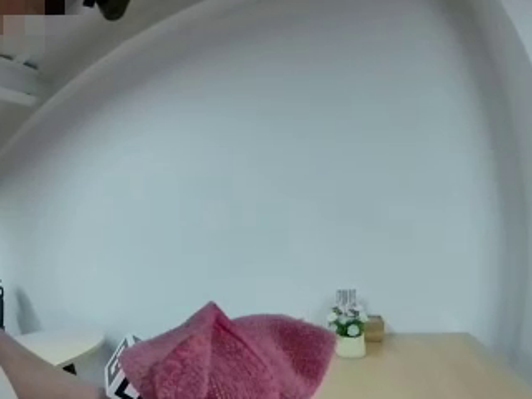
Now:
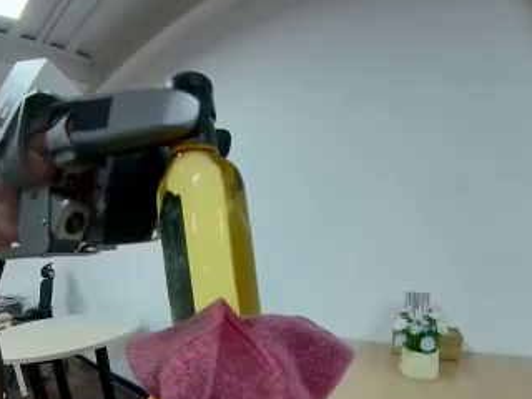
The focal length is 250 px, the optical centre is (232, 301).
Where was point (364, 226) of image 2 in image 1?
[301, 240]
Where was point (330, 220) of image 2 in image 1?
[272, 235]
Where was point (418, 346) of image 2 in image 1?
[346, 332]
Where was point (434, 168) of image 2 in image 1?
[356, 191]
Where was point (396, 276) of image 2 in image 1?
[328, 278]
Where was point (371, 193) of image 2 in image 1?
[305, 212]
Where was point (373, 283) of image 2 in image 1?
[310, 285]
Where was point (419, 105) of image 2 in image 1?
[346, 137]
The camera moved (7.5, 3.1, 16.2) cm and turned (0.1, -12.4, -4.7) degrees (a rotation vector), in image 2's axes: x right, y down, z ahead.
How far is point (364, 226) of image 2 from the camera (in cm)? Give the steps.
Match in image 1: (301, 240)
Lens distortion: too large to triangulate
Depth ≈ 82.1 cm
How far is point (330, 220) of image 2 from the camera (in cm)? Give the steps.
Match in image 1: (272, 235)
Lens distortion: too large to triangulate
Depth ≈ 88.7 cm
